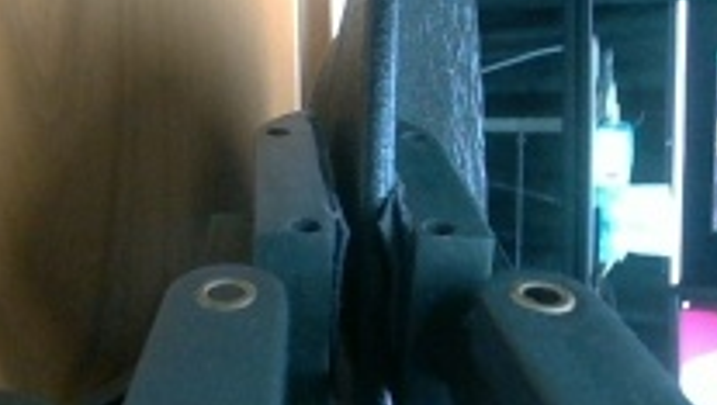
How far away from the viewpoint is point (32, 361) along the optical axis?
0.532 feet

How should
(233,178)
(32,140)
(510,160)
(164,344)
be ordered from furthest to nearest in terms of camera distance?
(510,160), (233,178), (32,140), (164,344)

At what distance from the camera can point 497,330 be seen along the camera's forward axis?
2.83 inches

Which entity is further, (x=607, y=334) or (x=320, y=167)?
(x=320, y=167)

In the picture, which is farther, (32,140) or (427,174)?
(32,140)

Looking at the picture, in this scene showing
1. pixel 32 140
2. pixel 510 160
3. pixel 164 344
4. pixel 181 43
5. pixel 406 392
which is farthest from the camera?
pixel 510 160

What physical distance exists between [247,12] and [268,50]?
19mm

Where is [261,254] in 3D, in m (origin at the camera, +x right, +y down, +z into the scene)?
(-0.011, 0.006, 0.082)

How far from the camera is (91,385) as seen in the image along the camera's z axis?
0.18m

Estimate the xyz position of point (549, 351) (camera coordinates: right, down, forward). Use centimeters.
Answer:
(1.6, 1.3, 6.8)

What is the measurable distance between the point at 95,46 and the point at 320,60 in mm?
124

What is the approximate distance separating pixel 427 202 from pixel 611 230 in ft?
4.59

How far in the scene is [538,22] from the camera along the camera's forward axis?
174.3 cm

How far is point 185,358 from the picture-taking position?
63 millimetres

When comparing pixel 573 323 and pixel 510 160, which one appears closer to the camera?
pixel 573 323

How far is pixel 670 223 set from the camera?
4.889ft

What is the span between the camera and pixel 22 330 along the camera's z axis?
15.9 centimetres

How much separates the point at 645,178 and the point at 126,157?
157.2cm

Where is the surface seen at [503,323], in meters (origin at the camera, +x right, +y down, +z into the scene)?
(0.013, 0.011, 0.072)

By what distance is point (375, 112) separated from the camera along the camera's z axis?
9.6cm

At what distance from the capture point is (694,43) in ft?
5.14

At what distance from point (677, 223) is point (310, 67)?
4.929 ft

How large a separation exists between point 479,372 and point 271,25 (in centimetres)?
21.3
